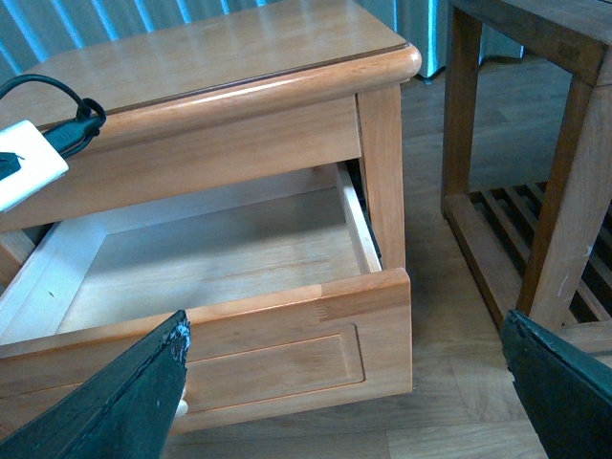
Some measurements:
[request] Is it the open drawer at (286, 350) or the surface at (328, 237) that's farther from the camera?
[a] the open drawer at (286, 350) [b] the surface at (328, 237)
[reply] [b]
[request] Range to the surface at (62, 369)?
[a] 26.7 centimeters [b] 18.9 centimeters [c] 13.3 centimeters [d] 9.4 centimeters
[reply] [a]
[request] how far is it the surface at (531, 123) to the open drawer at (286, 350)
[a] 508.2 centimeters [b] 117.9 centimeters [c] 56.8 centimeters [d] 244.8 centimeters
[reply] [b]
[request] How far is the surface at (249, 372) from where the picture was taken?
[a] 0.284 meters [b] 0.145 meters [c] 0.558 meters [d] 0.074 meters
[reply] [a]
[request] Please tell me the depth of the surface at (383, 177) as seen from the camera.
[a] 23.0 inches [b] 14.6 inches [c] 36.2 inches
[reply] [b]
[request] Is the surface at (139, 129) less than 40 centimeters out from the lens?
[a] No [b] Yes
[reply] [b]
